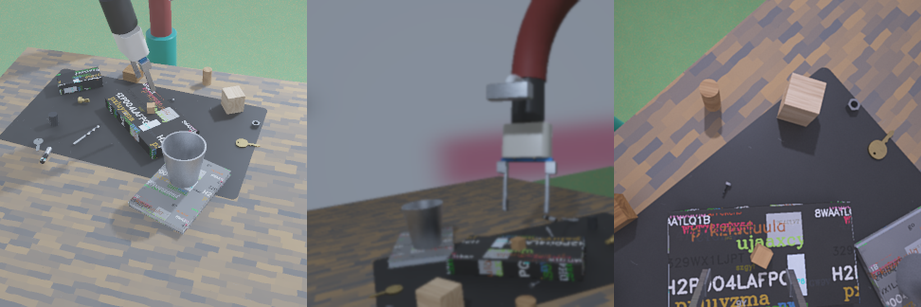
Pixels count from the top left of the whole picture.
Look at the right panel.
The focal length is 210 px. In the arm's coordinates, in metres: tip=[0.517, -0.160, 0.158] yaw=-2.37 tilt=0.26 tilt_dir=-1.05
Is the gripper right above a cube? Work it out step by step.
Cube: pixel (761, 255)
Where the gripper would land: (745, 253)
Offset right in the picture: about 0.018 m
Offset up in the picture: about 0.002 m
Picture right, in the arm's axes = (cos(yaw), sin(yaw)) = (cos(-2.37), sin(-2.37)) = (-0.717, -0.697)
Picture up, in the arm's axes = (-sin(yaw), cos(yaw)) = (0.697, -0.717)
Move = offset right * picture right + offset up * picture up = 0.018 * (-0.717, -0.697) + 0.002 * (0.697, -0.717) = (-0.012, -0.014) m
New position = tip + move = (0.517, -0.160) + (-0.012, -0.014) = (0.505, -0.174) m
Length of the move = sqrt((-0.012)^2 + (-0.014)^2) = 0.018 m
Lined up (within 0.02 m)? 0.018 < 0.02, so yes
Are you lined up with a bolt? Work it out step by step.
Bolt: pixel (727, 185)
Where the gripper would land: (745, 253)
Offset right in the picture: about -0.022 m
Offset up in the picture: about 0.080 m
Picture right, in the arm's axes = (cos(yaw), sin(yaw)) = (cos(-2.37), sin(-2.37)) = (-0.717, -0.697)
Picture up, in the arm's axes = (-sin(yaw), cos(yaw)) = (0.697, -0.717)
Move = offset right * picture right + offset up * picture up = -0.022 * (-0.717, -0.697) + 0.080 * (0.697, -0.717) = (0.072, -0.042) m
New position = tip + move = (0.517, -0.160) + (0.072, -0.042) = (0.589, -0.202) m
Length of the move = sqrt(0.072^2 + (-0.042)^2) = 0.083 m
Lined up (within 0.02 m)? 0.083 >= 0.02, so no
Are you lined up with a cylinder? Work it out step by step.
Cylinder: pixel (710, 94)
Where the gripper would land: (745, 253)
Offset right in the picture: about -0.041 m
Offset up in the picture: about 0.184 m
Picture right, in the arm's axes = (cos(yaw), sin(yaw)) = (cos(-2.37), sin(-2.37)) = (-0.717, -0.697)
Picture up, in the arm's axes = (-sin(yaw), cos(yaw)) = (0.697, -0.717)
Move = offset right * picture right + offset up * picture up = -0.041 * (-0.717, -0.697) + 0.184 * (0.697, -0.717) = (0.158, -0.103) m
New position = tip + move = (0.517, -0.160) + (0.158, -0.103) = (0.675, -0.263) m
Length of the move = sqrt(0.158^2 + (-0.103)^2) = 0.189 m
Lined up (within 0.02 m)? 0.189 >= 0.02, so no
